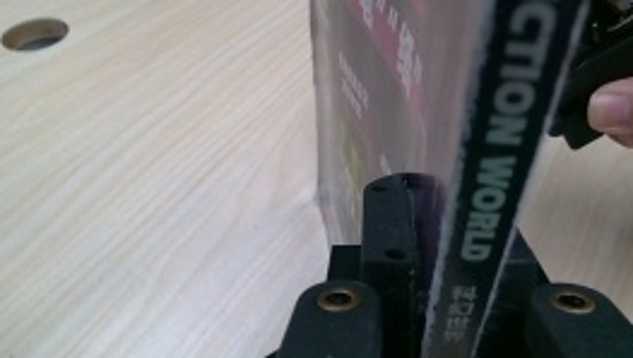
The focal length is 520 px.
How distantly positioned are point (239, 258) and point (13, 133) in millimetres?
193

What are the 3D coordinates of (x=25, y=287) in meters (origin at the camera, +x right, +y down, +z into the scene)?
(-0.150, 0.057, 0.290)

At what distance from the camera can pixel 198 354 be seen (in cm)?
25.7

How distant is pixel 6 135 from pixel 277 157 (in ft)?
0.597

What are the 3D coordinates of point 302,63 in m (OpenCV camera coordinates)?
(-0.010, -0.091, 0.418)

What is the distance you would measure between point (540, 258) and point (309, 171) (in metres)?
0.150

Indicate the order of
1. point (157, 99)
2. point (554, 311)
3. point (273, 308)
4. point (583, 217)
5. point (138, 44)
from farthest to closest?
point (138, 44), point (157, 99), point (583, 217), point (273, 308), point (554, 311)

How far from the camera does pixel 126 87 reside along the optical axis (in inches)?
15.99

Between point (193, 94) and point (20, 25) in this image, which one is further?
point (20, 25)

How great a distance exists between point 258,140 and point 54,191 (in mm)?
126

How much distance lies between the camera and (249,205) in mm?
321

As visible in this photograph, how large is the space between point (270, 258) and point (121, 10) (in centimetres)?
30.4

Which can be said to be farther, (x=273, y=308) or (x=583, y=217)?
(x=583, y=217)

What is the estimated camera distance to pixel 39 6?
1.616 feet

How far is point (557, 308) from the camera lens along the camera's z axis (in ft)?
0.224

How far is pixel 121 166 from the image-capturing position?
1.143 feet

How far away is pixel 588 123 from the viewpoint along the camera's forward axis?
198 mm

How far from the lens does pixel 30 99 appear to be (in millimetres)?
400

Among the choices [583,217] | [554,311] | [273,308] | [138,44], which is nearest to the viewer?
[554,311]

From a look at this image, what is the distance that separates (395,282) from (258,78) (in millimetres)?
346

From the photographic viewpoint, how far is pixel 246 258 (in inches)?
11.59

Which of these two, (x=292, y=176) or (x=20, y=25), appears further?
(x=20, y=25)

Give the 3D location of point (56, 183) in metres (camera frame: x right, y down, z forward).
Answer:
(-0.157, 0.003, 0.341)
